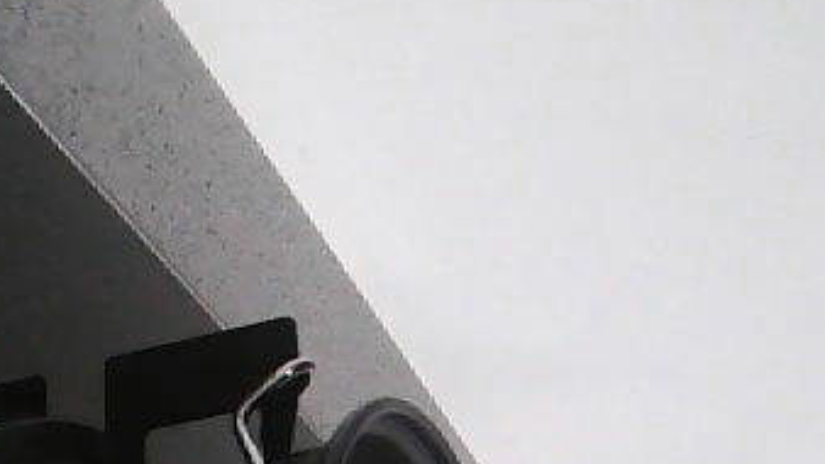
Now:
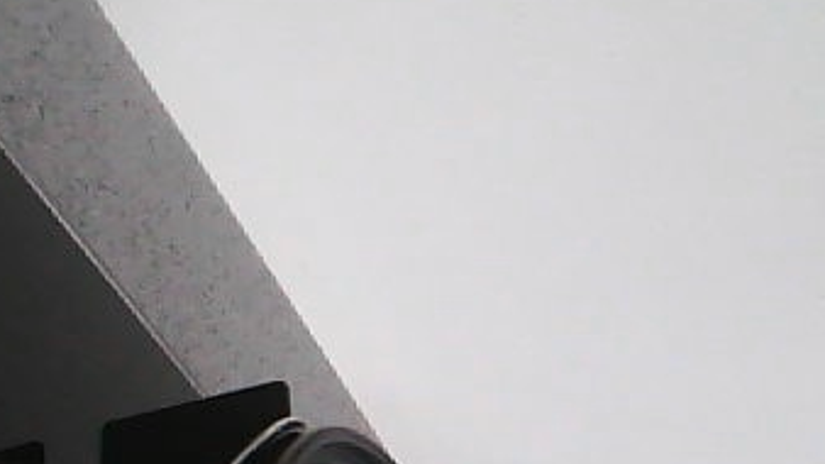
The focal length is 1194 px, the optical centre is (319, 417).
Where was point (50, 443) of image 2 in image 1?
[51, 377]
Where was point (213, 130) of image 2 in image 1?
[205, 14]
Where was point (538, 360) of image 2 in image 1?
[544, 243]
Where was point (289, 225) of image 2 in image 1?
[287, 112]
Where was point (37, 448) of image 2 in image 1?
[39, 383]
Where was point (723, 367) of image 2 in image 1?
[734, 247]
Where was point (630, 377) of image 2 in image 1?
[638, 258]
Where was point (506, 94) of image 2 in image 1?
out of view
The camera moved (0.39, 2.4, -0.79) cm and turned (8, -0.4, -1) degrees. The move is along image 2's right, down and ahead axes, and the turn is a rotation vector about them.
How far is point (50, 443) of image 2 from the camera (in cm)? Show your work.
Match in image 1: (51, 377)
Lens distortion: small
With the camera's turn undone = (51, 377) rotated by (-8, 0.4, 1) degrees = (58, 539)
Parallax in y = 539 - 443 = 96 px
Pixels from centre = 539 - 417 = 122 px
Depth = (focal length · move down - pixels from centre · move ahead) / parallax = (1194 · 2.4 - 122 · (-0.79)) / 96 = (2865.6 - (-96.38)) / 96 = 2961.98 / 96 = 30.9 cm
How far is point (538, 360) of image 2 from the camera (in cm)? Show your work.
Match in image 1: (544, 243)
Lens distortion: small
With the camera's turn undone = (544, 243) rotated by (-8, 0.4, 1) degrees = (552, 415)
Parallax in y = 415 - 360 = 55 px
Pixels from centre = 415 - 417 = -2 px
Depth = (focal length · move down - pixels from centre · move ahead) / parallax = (1194 · 2.4 - (-2) · (-0.79)) / 55 = (2865.6 - 1.58) / 55 = 2864.02 / 55 = 52.1 cm
